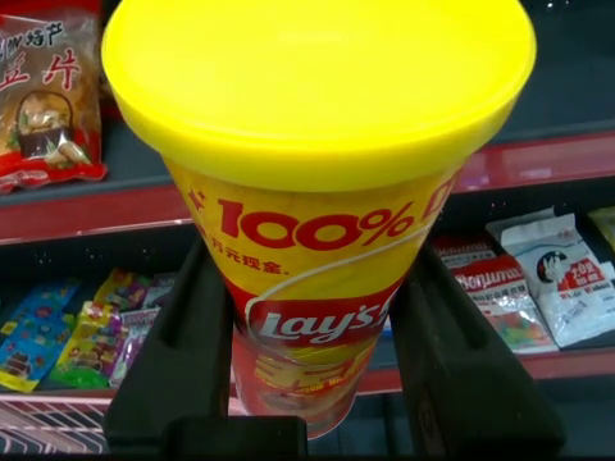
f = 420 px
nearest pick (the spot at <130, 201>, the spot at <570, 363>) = The spot at <130, 201>
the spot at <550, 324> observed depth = 70 centimeters
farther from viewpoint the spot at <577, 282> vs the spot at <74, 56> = The spot at <577, 282>
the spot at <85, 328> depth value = 76 centimeters
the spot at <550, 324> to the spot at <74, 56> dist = 78 centimeters
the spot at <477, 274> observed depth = 74 centimeters
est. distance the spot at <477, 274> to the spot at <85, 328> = 72 centimeters
